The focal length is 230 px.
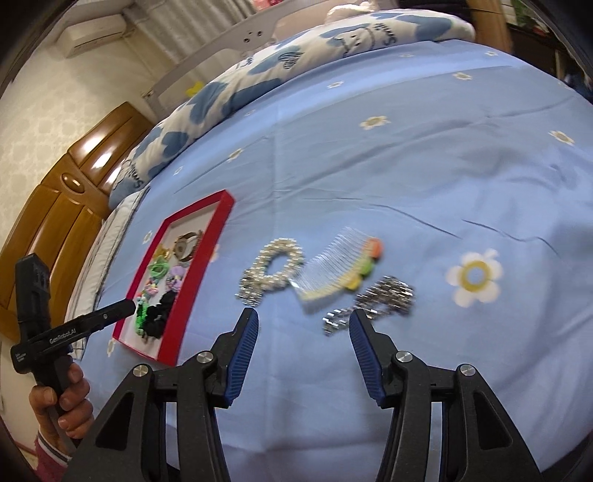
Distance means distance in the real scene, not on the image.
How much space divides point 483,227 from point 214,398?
219 millimetres

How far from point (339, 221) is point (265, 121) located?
0.46 metres

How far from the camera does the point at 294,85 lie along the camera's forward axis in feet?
2.11

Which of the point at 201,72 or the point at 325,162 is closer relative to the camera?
the point at 325,162

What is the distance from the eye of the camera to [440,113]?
261mm

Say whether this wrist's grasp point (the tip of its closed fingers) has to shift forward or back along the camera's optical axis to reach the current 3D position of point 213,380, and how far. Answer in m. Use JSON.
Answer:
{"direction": "back", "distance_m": 0.062}

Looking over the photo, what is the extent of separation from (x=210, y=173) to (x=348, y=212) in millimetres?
412

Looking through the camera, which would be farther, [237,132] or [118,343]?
[237,132]

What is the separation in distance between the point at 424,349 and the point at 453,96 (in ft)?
1.40

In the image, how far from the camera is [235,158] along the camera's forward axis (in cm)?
48.0

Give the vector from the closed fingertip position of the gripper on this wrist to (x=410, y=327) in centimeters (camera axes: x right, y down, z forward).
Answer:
(7.8, 1.6, 1.7)

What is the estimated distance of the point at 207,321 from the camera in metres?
0.24

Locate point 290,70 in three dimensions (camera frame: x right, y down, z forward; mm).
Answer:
(-42, -678, 637)

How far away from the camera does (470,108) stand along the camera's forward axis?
237 mm

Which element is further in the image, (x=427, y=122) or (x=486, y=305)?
(x=427, y=122)

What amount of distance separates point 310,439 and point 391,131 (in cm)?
37.8

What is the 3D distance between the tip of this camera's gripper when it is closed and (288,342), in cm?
6.9

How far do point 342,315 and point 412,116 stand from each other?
0.33 m

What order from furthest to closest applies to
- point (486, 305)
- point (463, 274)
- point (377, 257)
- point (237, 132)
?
point (237, 132) > point (377, 257) > point (463, 274) > point (486, 305)

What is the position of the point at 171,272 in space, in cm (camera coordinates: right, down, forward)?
(-20.4, 2.7, 31.5)

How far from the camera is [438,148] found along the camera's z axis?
0.23 meters

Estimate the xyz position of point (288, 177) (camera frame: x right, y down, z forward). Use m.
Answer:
(-0.020, -0.118, 0.333)

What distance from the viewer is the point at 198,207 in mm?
404

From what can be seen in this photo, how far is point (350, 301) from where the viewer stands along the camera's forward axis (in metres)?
0.18

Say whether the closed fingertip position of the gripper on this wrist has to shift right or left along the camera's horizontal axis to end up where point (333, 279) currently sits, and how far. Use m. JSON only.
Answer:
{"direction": "right", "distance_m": 0.027}

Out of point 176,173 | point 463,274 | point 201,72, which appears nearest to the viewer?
point 463,274

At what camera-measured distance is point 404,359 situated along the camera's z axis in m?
0.07
